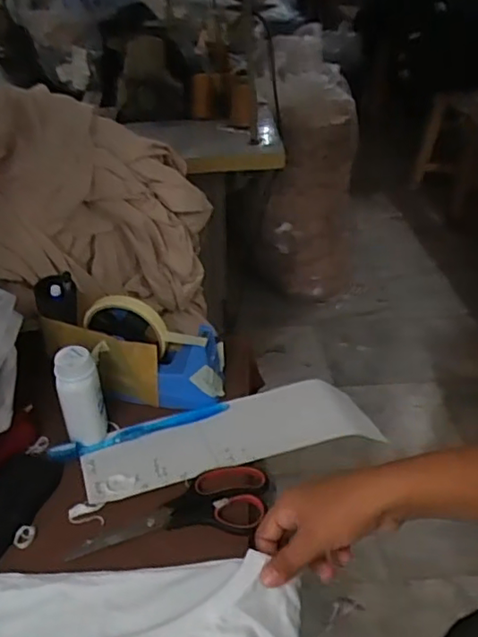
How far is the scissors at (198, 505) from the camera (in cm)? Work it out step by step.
Edge pixels: (73, 549), (259, 523)
Physical span across the line of sight ≈ 16.1 cm
Apparent span = sqrt((259 - 73)^2 + (549 - 523)^2) = 188 px
Focal length ≈ 590 px
Distance = focal length * physical span / apparent span = 590 * 16.1 / 188 = 50.5 cm
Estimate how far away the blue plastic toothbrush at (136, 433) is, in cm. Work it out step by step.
Edge pixels: (48, 457), (227, 408)
Physical span across the line of sight ≈ 18.2 cm
Apparent span = sqrt((227 - 48)^2 + (457 - 408)^2) = 186 px
Distance = focal length * physical span / apparent span = 590 * 18.2 / 186 = 57.7 cm
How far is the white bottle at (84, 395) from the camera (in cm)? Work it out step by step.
Edge pixels: (69, 346), (89, 445)
Physical span across the line of sight ≈ 9.6 cm
Apparent span = sqrt((89 - 69)^2 + (445 - 346)^2) = 101 px
Distance = focal length * physical span / apparent span = 590 * 9.6 / 101 = 56.1 cm
